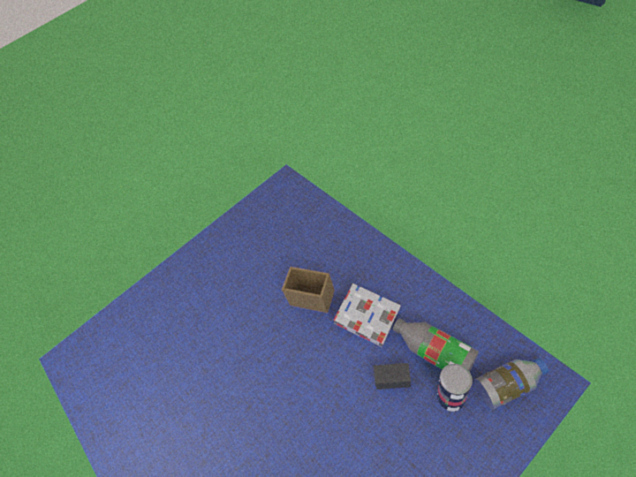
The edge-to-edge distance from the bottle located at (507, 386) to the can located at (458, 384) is 26 mm.
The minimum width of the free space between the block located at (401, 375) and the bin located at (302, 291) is 173 mm.
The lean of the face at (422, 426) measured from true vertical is 90 degrees.
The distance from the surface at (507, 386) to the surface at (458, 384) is 123 mm.
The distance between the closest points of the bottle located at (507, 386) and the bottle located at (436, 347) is 16 mm.
